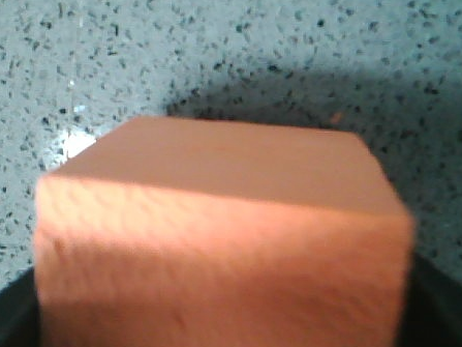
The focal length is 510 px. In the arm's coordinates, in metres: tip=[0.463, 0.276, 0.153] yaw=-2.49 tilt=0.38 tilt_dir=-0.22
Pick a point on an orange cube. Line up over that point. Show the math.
Orange cube: at (220, 242)
Going straight down, the gripper lands at: (235, 266)
Gap right in the image ≈ 0.005 m (as if seen from straight overhead; perspective puts the point's pixel left of the landing spot)
Gap up in the image ≈ 0.015 m
Image right, in the arm's axes = (cos(yaw), sin(yaw)) = (cos(-2.49), sin(-2.49)) = (-0.795, -0.606)
Image up, in the arm's axes = (-sin(yaw), cos(yaw)) = (0.606, -0.795)
Move = gap right × image right + gap up × image up = 0.005 × (-0.795, -0.606) + 0.015 × (0.606, -0.795) = (0.005, -0.015) m
Target = tip + move = (0.463, 0.276) + (0.005, -0.015) = (0.468, 0.261) m
Distance to move = √(0.005² + (-0.015)²) = 0.016 m
Already lined up (within 0.02 m)? 0.016 < 0.02, so yes
